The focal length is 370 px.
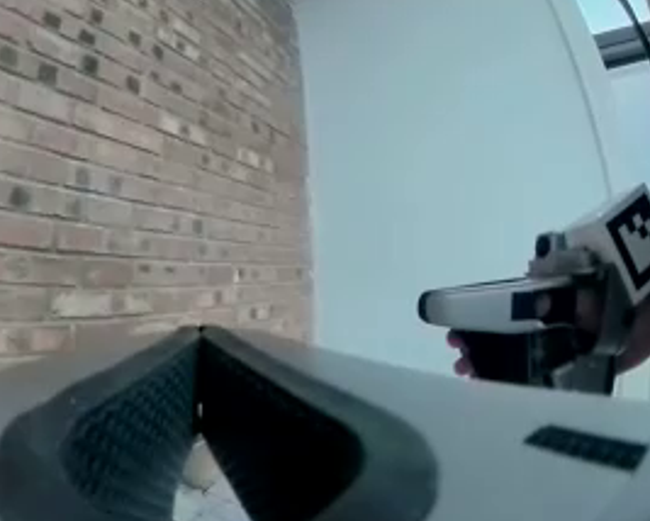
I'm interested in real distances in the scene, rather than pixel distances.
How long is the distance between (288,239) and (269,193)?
20.2 cm

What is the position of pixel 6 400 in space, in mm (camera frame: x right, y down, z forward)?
(-61, 34, 59)

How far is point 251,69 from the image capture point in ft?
3.719

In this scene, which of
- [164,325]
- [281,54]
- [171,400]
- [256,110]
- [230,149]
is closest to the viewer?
[171,400]

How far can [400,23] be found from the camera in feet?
4.613

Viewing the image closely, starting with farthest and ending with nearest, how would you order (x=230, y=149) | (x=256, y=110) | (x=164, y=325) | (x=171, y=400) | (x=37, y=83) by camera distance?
(x=256, y=110) → (x=230, y=149) → (x=164, y=325) → (x=37, y=83) → (x=171, y=400)

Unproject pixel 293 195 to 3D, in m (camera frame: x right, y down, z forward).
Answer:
(-0.113, -0.238, 1.393)

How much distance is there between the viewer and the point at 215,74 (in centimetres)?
94.2

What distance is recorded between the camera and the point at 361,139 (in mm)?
1483

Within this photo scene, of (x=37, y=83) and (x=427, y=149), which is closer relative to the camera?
(x=37, y=83)

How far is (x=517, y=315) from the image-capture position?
0.860 feet

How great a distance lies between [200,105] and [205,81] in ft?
0.283

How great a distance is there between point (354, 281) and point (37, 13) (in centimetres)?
133.8

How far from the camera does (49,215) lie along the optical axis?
1.649 ft

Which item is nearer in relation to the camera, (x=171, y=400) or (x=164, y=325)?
(x=171, y=400)

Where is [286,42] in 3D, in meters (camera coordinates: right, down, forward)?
(-0.123, -0.934, 1.428)

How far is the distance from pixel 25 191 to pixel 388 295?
124.1 cm

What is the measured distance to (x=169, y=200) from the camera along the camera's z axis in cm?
77.9

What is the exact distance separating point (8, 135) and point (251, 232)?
2.492 feet

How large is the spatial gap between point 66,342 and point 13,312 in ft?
0.382

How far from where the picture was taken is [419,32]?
1380 mm

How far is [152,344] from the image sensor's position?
0.103m

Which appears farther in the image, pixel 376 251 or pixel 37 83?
pixel 376 251
